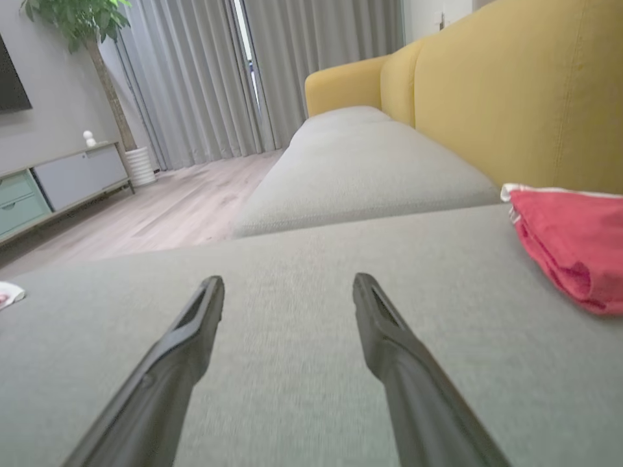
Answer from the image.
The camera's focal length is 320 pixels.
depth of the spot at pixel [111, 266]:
46.3 centimeters.
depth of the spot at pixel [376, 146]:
99.4 centimeters.
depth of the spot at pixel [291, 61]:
345.8 centimeters.
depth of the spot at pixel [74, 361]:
26.6 centimeters.
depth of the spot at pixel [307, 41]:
337.9 centimeters.
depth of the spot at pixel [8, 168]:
213.1 centimeters.
